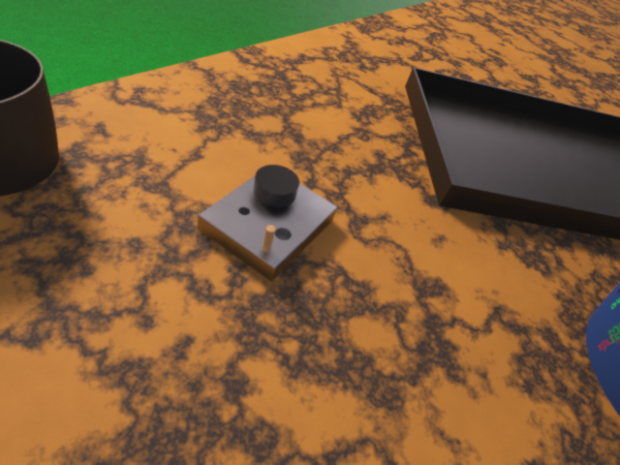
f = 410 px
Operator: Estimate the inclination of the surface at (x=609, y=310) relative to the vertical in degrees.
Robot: 9
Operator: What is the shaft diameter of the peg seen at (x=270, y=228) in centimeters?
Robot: 0.6
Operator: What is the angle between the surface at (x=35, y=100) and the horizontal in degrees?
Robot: 90
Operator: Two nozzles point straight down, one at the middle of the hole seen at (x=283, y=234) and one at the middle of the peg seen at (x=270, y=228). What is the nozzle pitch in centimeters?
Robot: 1.8
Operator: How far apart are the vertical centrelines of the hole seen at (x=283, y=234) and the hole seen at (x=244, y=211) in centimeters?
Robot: 3.2
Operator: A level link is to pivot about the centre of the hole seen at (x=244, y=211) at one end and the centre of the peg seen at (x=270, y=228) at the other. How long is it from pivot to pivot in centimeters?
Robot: 3.5
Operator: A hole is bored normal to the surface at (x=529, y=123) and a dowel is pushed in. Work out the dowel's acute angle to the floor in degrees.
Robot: 90
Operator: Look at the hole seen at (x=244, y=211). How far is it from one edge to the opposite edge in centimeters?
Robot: 0.8
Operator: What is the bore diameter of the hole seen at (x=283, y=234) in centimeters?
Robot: 1.1
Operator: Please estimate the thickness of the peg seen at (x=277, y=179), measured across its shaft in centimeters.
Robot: 3.2
